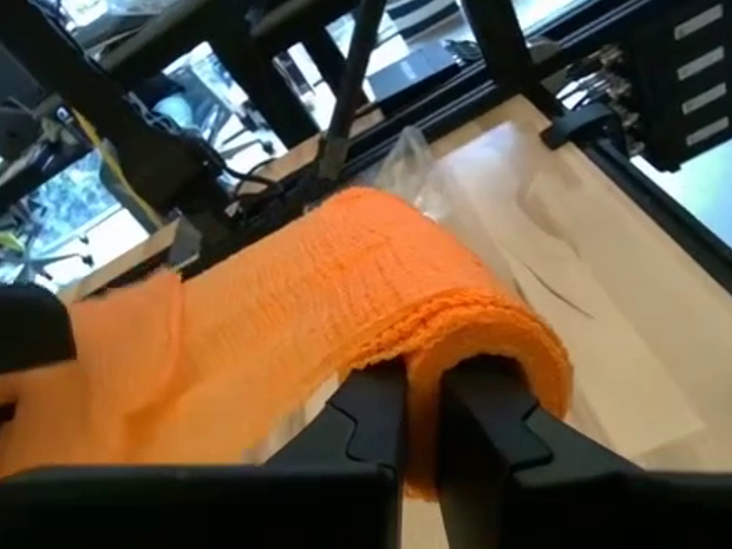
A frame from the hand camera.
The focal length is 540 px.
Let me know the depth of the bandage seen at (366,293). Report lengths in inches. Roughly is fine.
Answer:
4in
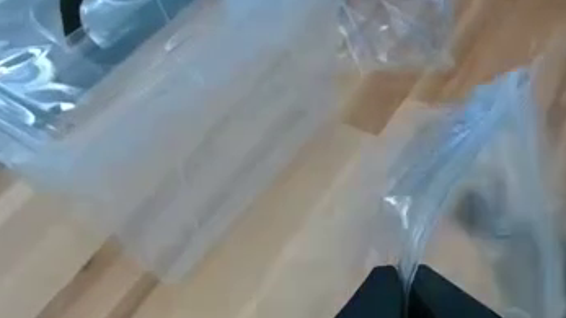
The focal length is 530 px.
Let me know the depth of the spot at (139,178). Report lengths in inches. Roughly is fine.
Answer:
12in
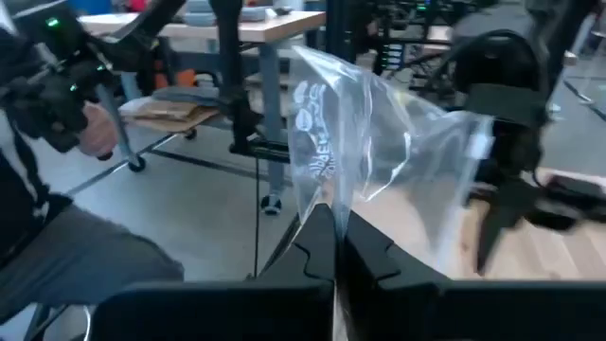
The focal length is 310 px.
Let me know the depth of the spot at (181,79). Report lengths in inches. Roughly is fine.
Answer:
98in
